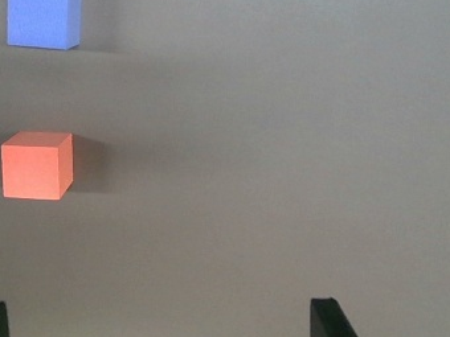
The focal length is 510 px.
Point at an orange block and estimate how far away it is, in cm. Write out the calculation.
Pixel: (36, 165)
Edge pixels: (37, 131), (37, 200)
Apparent size = 200 − 131 = 69 px
Real size ≈ 7.8 cm
Depth = focal length × real size ÷ apparent size = 510 × 7.8 ÷ 69 = 57.7 cm
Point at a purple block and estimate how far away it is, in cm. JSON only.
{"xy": [41, 16], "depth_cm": 50.4}
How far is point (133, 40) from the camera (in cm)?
56.9
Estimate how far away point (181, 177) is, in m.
0.607
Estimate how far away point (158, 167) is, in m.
0.605
